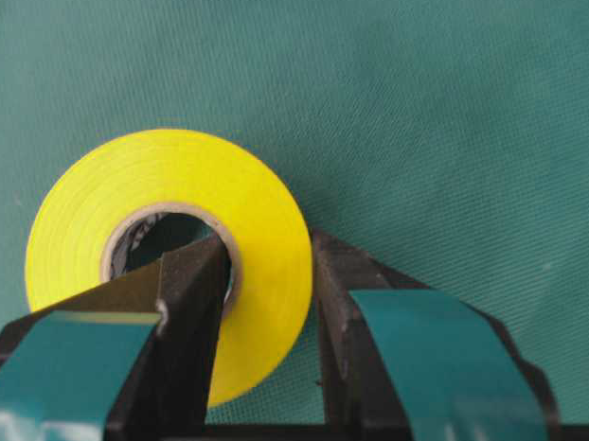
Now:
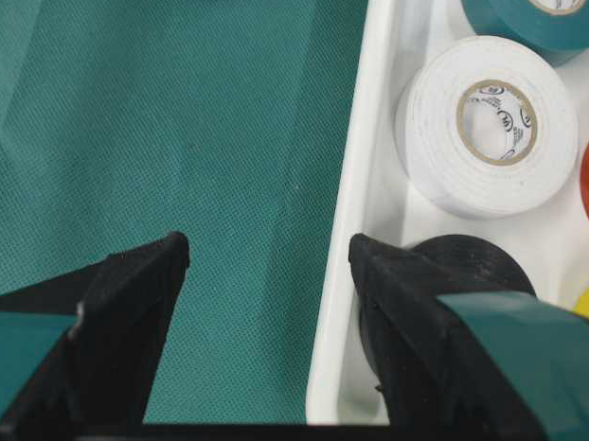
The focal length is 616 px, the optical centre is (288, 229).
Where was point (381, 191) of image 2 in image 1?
out of view
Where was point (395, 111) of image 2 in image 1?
out of view
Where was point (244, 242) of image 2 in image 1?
out of view
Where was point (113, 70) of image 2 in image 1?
out of view
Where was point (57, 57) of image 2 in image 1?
out of view
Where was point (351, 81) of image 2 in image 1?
out of view
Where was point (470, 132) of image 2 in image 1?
out of view
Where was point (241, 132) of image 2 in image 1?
out of view
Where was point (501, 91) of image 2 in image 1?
out of view
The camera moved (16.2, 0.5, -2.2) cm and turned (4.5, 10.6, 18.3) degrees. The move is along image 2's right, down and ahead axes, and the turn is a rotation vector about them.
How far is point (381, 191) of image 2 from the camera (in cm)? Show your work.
Match in image 1: out of view, so can't triangulate
Depth by eye ≈ 25.9 cm
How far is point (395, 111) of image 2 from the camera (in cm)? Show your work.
Match in image 1: out of view, so can't triangulate
Depth by eye ≈ 26.7 cm
